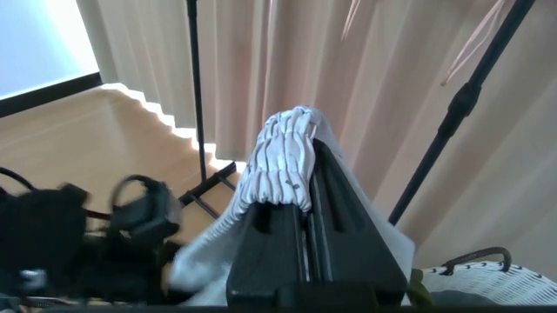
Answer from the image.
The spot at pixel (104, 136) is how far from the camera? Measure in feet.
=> 5
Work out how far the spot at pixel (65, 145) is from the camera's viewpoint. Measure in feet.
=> 5
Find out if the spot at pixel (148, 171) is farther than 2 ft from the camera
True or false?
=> True
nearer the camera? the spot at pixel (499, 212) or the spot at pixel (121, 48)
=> spot at pixel (499, 212)
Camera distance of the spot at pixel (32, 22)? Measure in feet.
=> 5
